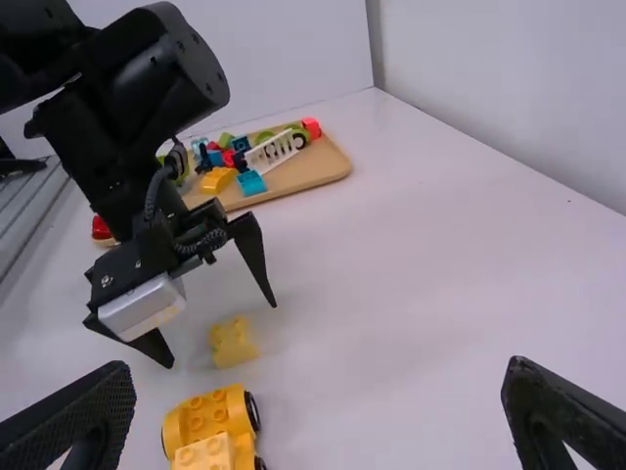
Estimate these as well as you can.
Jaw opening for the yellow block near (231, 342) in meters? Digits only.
0.033
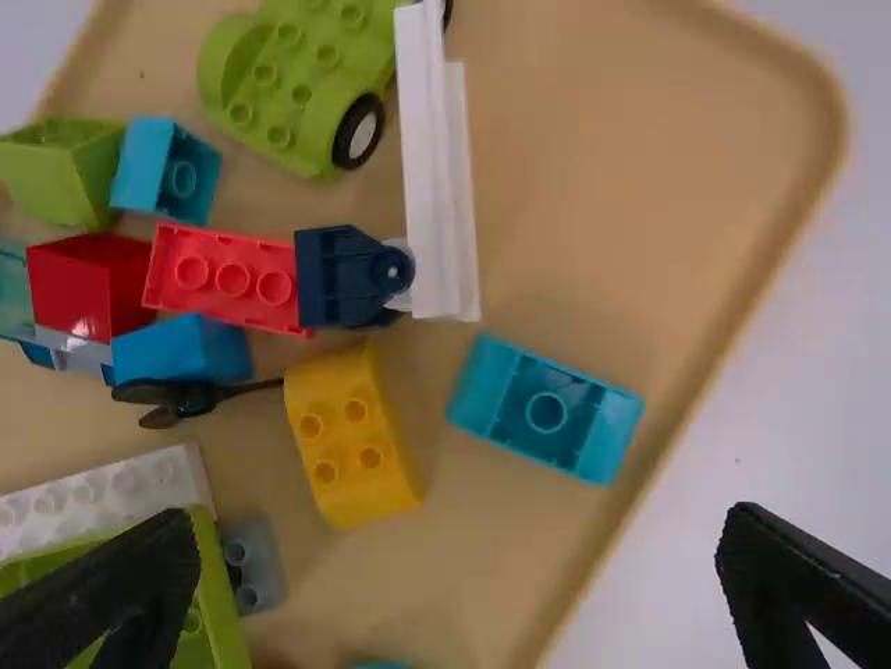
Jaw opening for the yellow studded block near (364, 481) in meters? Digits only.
0.033
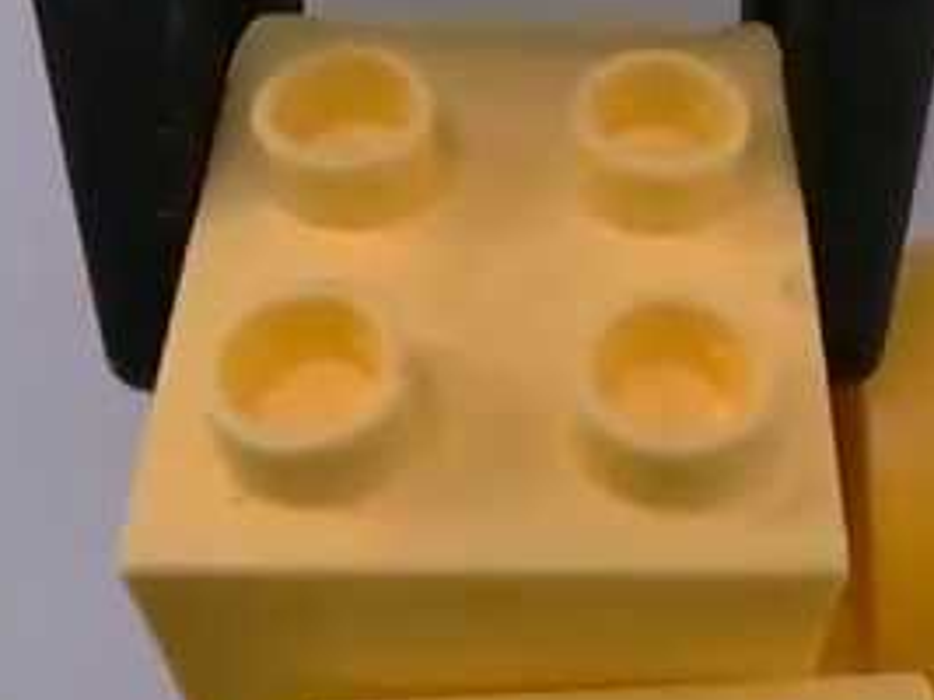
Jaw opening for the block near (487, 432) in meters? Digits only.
0.033
